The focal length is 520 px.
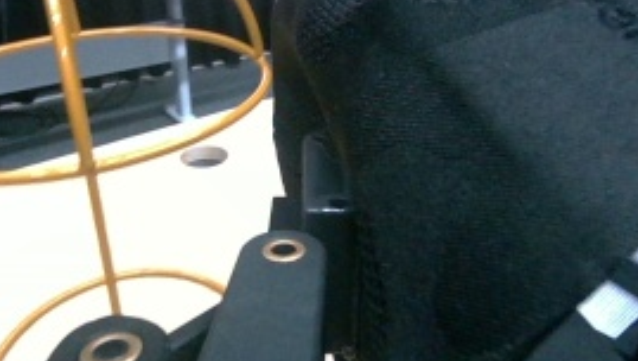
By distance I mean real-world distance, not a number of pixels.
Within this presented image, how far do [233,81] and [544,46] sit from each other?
2406 millimetres

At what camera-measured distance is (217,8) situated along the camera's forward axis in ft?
7.597

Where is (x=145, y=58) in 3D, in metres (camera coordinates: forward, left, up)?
(1.811, 0.622, 0.439)

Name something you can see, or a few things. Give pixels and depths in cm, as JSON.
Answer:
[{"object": "fabric", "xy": [518, 138], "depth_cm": 5.7}]

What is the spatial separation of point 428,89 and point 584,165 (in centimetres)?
2.0

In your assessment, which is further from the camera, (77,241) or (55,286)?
(77,241)

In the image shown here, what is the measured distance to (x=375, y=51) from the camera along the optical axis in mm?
72

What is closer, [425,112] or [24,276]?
[425,112]

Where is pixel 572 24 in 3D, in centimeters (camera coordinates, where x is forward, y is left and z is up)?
(6.0, -3.0, 1.8)

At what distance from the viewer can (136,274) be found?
14.80 inches

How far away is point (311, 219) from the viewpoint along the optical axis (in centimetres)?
8.3

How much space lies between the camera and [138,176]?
1.622 ft

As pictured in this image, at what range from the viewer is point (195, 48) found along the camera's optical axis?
7.985ft

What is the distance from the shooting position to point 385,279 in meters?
0.072

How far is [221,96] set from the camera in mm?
2232

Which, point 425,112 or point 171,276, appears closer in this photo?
point 425,112
